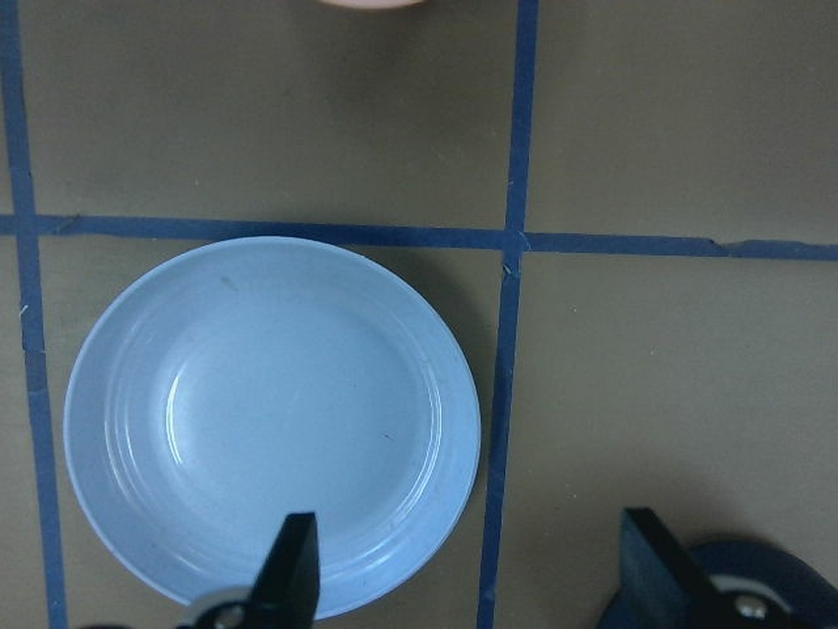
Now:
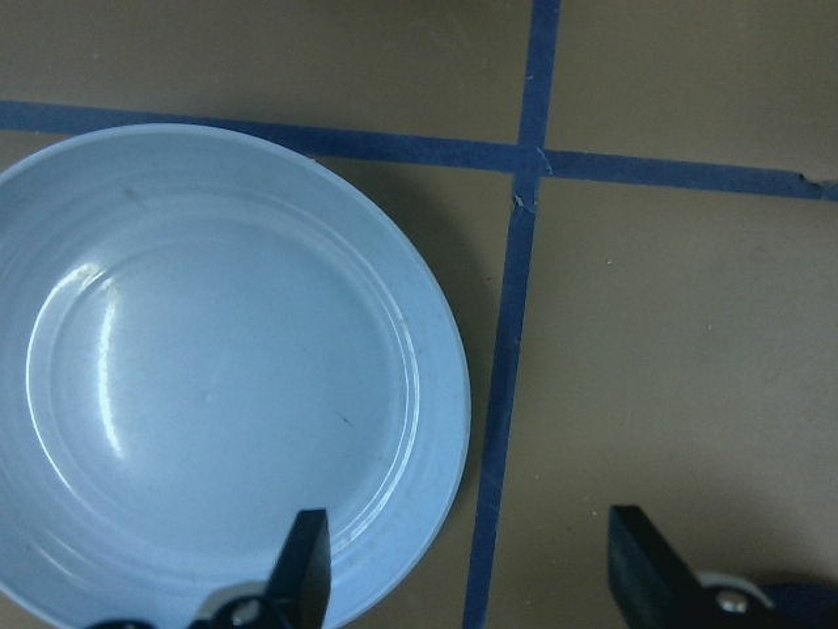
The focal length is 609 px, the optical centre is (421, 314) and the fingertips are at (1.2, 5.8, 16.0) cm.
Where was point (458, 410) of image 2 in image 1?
[471, 425]
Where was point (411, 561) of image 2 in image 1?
[442, 538]
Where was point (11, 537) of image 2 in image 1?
[142, 538]
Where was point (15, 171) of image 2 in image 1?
[151, 274]
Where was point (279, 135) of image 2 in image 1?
[332, 233]
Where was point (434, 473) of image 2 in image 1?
[455, 472]
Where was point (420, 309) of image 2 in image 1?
[440, 353]
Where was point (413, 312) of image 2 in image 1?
[434, 355]
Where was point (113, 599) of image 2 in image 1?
[217, 580]
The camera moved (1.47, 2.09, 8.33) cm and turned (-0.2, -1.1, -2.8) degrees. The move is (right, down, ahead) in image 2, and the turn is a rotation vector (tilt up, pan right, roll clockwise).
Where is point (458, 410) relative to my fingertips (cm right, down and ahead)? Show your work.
Match in image 1: (471, 425)
Lens distortion: small
Without the rotation = (471, 425) rotated by (0.2, 1.1, 2.8) degrees = (477, 426)
Disparity in x = 477 - 458 = 19 px
Pixels from centre = 477 - 421 = 56 px
Depth = (focal length · move right - pixels from centre · move ahead) / disparity = (609 · 1.47 - 56 · 8.33) / 19 = (895.23 - 466.48) / 19 = 428.75 / 19 = 22.6 cm
Right of the camera = (x - centre x) · depth / focal length = (458 - 421) · 22.6 / 609 = 1.4 cm
Down from the camera = (y - centre y) · depth / focal length = (410 - 314) · 22.6 / 609 = 3.6 cm
Offset = (right, down, depth) - fingertips = (1.4, 3.6, 22.6) - (1.2, 5.8, 16.0) = (0.2, -2.2, 6.6) cm
Would the fingertips close on that exact spot? no
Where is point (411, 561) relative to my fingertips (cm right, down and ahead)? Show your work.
Match in image 1: (442, 538)
Lens distortion: small
Without the rotation = (442, 538) rotated by (0.2, 1.1, 2.8) degrees = (443, 537)
Disparity in x = 443 - 411 = 32 px
Pixels from centre = 443 - 421 = 22 px
Depth = (focal length · move right - pixels from centre · move ahead) / disparity = (609 · 1.47 - 22 · 8.33) / 32 = (895.23 - 183.26) / 32 = 711.97 / 32 = 22.2 cm
Right of the camera = (x - centre x) · depth / focal length = (411 - 421) · 22.2 / 609 = -0.4 cm
Down from the camera = (y - centre y) · depth / focal length = (561 - 314) · 22.2 / 609 = 9.0 cm
Offset = (right, down, depth) - fingertips = (-0.4, 9.0, 22.2) - (1.2, 5.8, 16.0) = (-1.6, 3.2, 6.2) cm
Would the fingertips close on that exact spot? no
